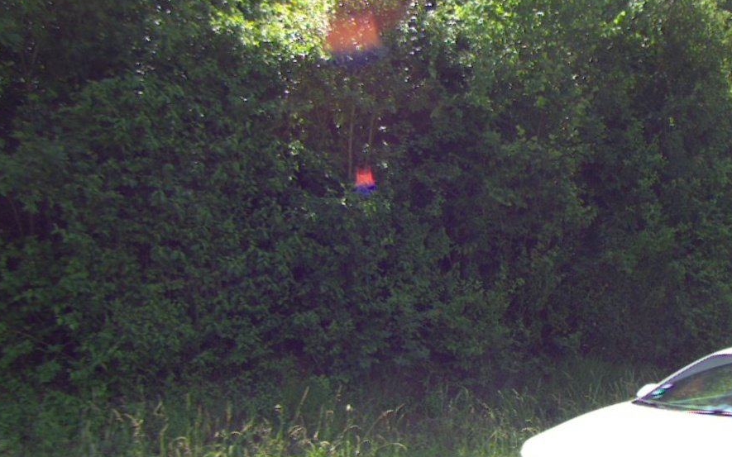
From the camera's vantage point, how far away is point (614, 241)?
14244mm

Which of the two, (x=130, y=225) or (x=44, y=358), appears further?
(x=130, y=225)

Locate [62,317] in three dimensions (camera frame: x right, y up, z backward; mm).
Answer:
(-3542, -1007, -9515)

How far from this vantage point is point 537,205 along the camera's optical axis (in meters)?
14.7

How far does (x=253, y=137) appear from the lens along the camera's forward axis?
1073 cm

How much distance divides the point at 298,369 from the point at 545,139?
18.1 ft

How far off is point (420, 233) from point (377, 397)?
8.61 ft

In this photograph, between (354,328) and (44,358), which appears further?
(354,328)

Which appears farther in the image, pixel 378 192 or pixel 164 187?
pixel 378 192

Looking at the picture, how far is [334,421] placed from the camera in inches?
415

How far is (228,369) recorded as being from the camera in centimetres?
1102

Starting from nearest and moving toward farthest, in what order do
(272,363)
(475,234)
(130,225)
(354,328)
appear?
(130,225) → (272,363) → (354,328) → (475,234)

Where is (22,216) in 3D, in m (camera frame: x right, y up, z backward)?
(-4.50, 0.13, -10.85)

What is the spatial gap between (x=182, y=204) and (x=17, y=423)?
312 cm

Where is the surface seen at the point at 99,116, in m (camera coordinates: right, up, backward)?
(-3.13, 1.25, -9.84)

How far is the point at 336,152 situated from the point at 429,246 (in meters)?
2.18

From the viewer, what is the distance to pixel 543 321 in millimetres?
14234

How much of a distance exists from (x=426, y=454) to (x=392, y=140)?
4.93 metres

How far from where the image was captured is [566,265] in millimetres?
14060

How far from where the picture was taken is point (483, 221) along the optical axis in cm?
1375

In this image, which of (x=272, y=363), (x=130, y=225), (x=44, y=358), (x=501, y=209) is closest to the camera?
(x=44, y=358)

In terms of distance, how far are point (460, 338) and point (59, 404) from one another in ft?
19.4

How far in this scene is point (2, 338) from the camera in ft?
33.2
